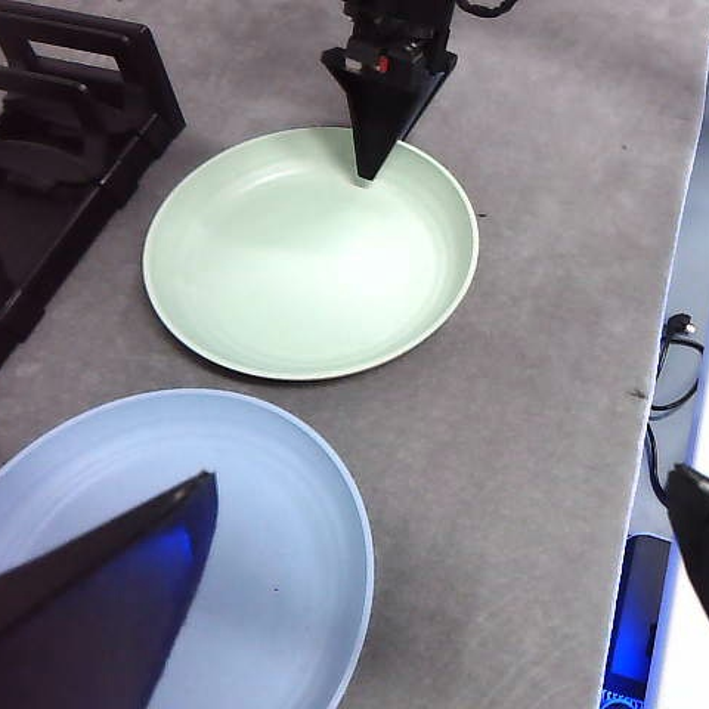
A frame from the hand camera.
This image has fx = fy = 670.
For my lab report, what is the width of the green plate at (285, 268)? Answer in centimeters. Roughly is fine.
20cm.
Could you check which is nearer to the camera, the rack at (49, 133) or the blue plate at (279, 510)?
The blue plate.
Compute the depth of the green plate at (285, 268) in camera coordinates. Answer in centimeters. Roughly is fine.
42cm.
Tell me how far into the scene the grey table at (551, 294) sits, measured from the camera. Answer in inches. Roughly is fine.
16in.
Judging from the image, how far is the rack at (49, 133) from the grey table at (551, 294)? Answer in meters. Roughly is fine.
0.36m.
